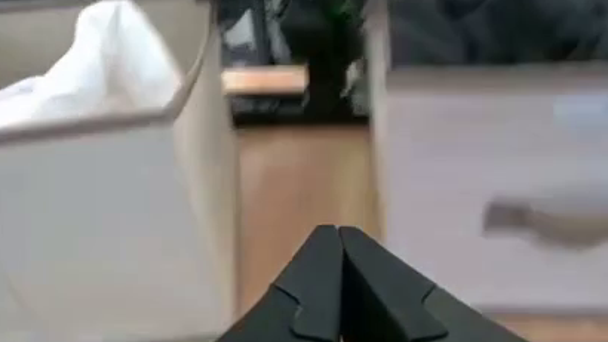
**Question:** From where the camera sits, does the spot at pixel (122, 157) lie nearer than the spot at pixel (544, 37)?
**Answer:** Yep

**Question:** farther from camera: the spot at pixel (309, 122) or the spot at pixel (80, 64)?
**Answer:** spot at pixel (309, 122)

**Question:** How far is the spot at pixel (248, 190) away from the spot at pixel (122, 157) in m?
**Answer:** 0.299

